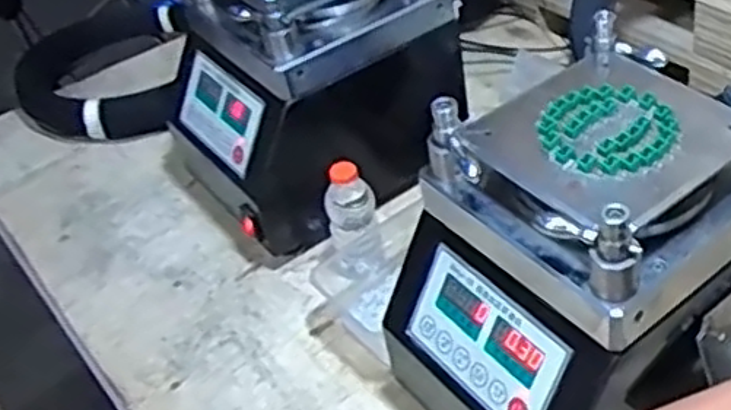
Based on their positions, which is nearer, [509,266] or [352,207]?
[509,266]

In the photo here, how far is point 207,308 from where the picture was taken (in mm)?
965

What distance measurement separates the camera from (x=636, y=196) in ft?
1.862

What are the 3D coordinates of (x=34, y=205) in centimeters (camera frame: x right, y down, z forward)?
(-40.0, -0.2, 115.3)

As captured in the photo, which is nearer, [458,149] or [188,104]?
[458,149]

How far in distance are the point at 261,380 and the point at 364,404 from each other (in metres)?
0.114

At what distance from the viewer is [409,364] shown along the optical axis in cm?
83.7

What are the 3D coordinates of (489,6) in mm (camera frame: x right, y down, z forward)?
(190, -303, 1291)

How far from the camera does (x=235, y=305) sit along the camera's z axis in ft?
3.164

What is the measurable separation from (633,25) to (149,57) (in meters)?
0.771

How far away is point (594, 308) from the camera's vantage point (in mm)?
560

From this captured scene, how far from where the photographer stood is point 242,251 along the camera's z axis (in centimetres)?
101.8

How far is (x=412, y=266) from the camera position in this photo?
0.727 metres

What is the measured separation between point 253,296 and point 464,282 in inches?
13.82

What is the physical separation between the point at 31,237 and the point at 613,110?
29.85 inches

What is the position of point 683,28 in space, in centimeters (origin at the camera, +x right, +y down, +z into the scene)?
(50.5, -28.2, 130.0)

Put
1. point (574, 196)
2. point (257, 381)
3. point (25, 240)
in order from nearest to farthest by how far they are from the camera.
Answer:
point (574, 196), point (257, 381), point (25, 240)

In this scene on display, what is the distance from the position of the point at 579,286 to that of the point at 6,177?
88.0 cm

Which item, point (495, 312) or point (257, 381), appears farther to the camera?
point (257, 381)

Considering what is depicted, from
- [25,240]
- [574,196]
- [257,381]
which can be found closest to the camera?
[574,196]

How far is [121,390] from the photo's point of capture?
911mm

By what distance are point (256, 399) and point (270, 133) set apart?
26.3 cm

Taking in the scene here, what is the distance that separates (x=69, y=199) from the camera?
45.37 inches
